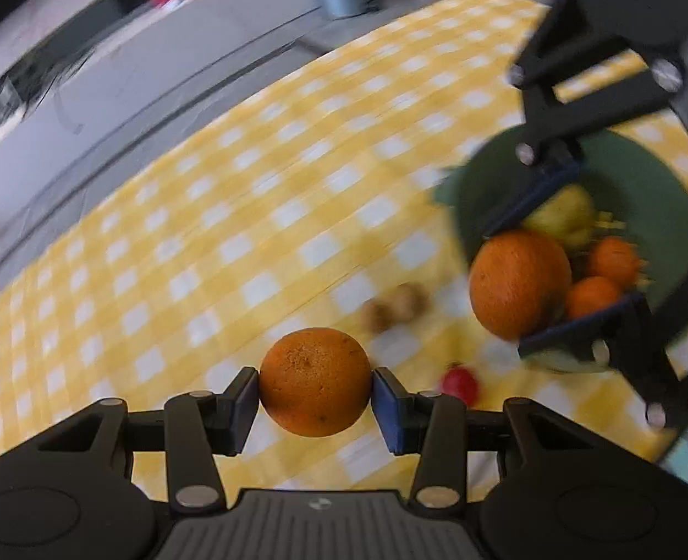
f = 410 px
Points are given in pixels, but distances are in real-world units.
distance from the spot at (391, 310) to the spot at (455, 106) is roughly 25.8cm
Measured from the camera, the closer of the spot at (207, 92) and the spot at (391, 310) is the spot at (391, 310).
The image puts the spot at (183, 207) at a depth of 42.8cm.
